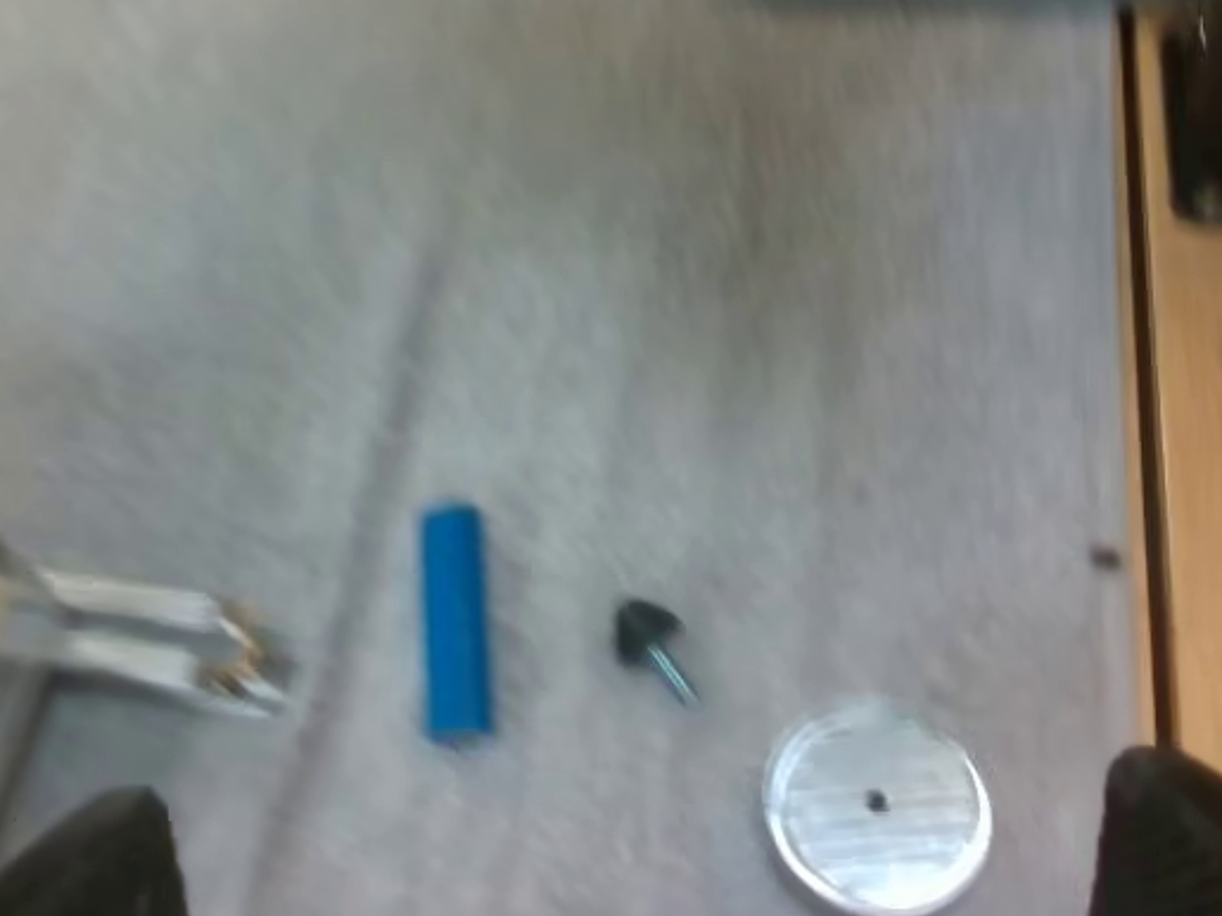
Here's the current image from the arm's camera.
Question: The round silver disc: how wide in cm?
Answer: 5.0

Question: The screw at (646, 622) — depth in cm?
Answer: 37.1

Question: What is the length of the blue cylinder at its widest or tallest, whichever is longer in cm?
Answer: 6.5

Question: To grasp the blue cylinder, what opening width is needed in cm?
Answer: 1.7

